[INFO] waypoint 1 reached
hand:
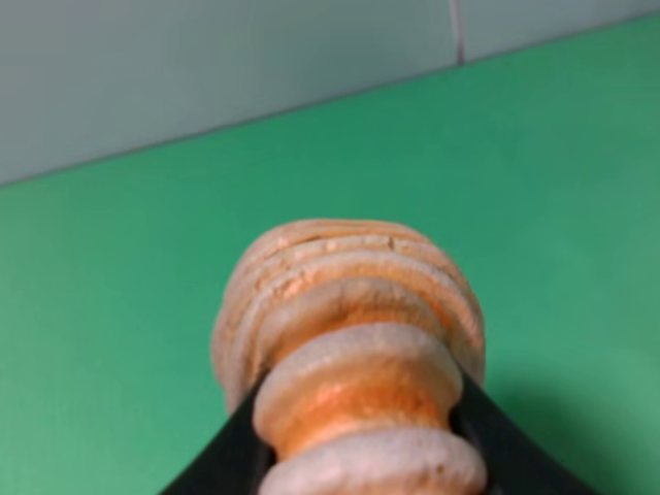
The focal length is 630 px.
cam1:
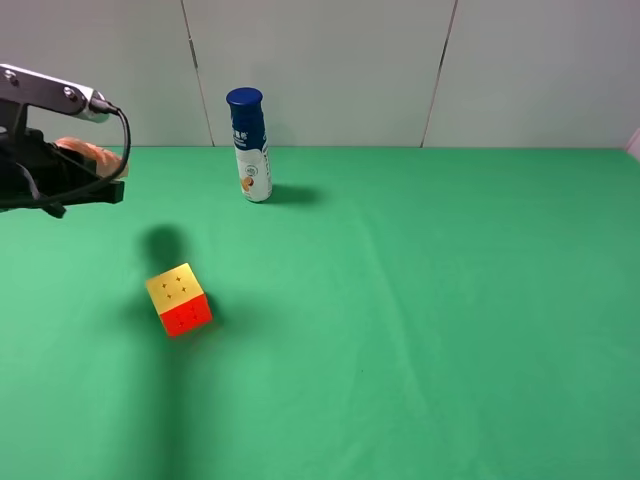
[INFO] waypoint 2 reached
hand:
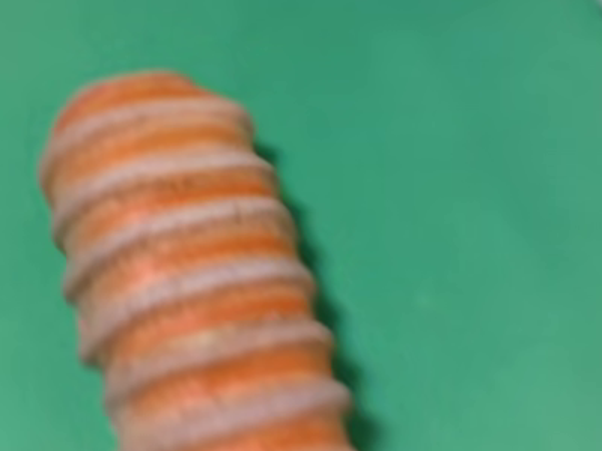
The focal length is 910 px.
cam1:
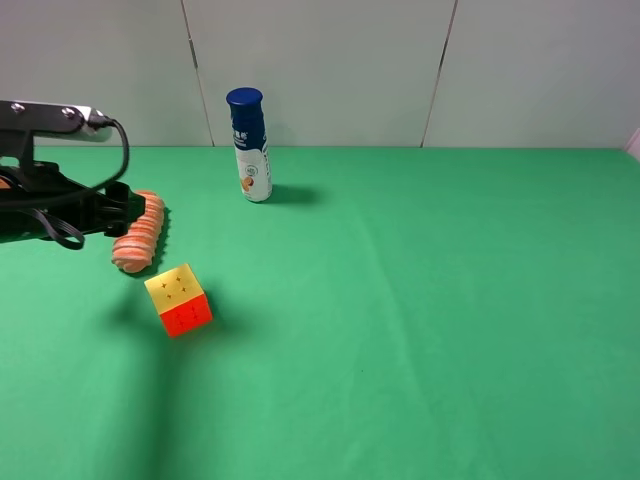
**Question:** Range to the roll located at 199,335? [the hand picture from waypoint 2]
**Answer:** 190mm

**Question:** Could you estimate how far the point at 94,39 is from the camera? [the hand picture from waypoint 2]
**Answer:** 280mm

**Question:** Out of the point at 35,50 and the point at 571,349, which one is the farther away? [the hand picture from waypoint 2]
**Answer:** the point at 35,50

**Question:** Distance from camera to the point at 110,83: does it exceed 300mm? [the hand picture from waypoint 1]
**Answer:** yes

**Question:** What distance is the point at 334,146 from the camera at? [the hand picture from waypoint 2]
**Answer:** 263mm

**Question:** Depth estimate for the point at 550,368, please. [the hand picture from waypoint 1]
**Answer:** 230mm

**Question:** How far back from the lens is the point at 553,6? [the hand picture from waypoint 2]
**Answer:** 293mm

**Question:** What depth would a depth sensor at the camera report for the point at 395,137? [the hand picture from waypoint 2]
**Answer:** 266mm

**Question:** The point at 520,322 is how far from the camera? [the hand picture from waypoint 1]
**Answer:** 248mm

